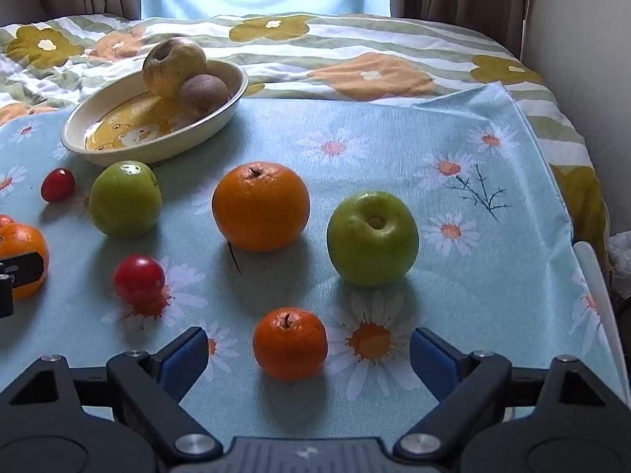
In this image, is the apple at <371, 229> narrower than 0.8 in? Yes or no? No
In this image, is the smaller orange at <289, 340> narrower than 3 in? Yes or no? Yes
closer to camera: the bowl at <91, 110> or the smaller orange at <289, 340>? smaller orange
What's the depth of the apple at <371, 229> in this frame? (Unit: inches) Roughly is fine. 8
